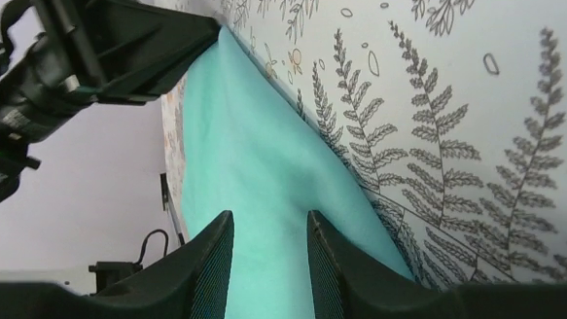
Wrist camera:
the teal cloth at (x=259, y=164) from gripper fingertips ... 4 centimetres.
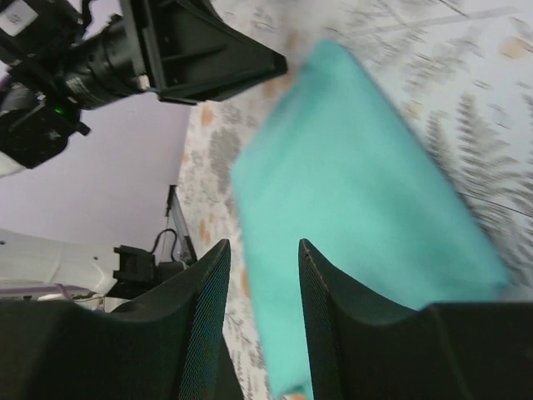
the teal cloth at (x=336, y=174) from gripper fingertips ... 11 centimetres.
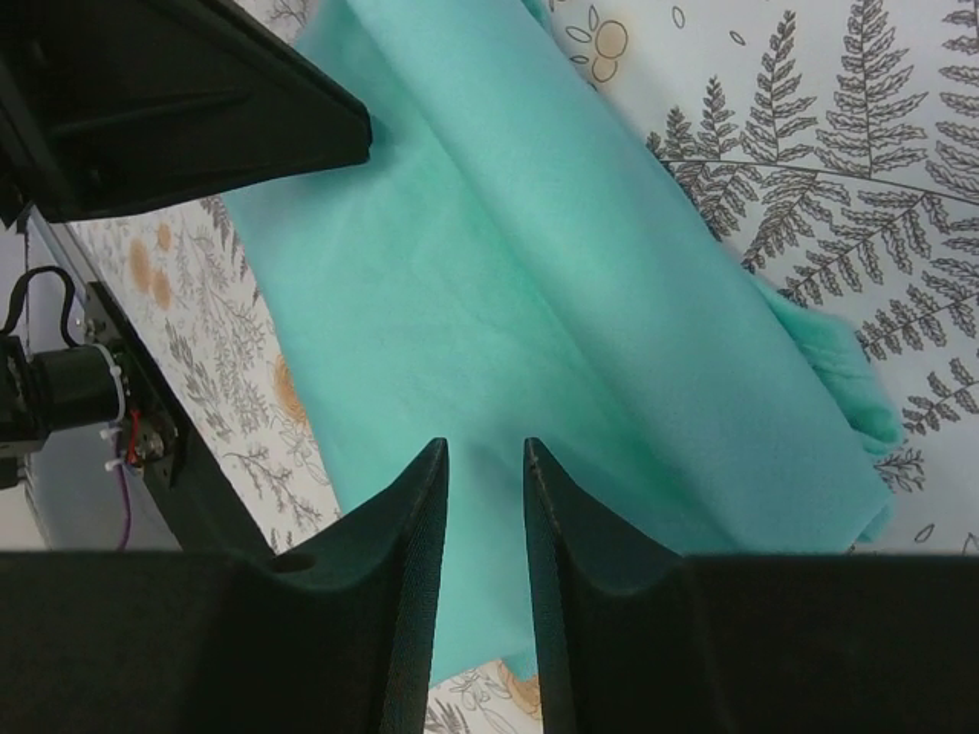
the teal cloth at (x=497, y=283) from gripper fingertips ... 5 centimetres.
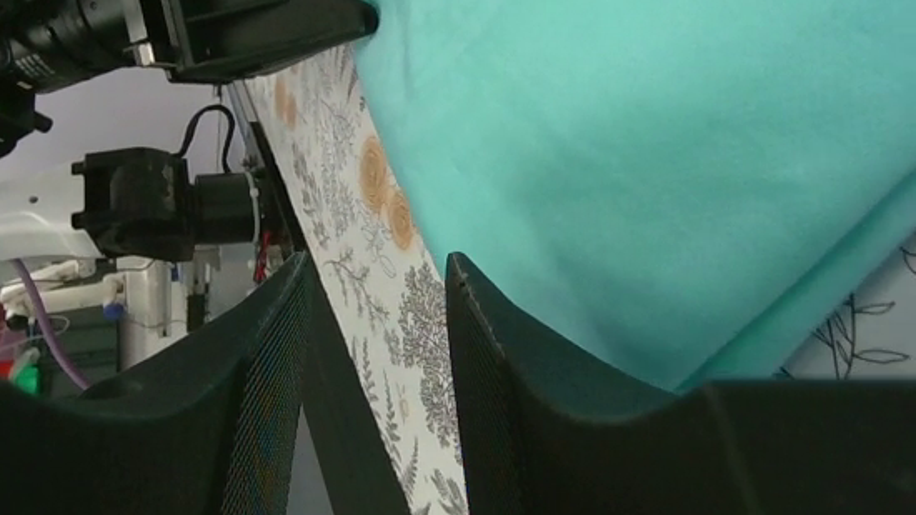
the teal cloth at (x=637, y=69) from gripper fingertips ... 7 centimetres.
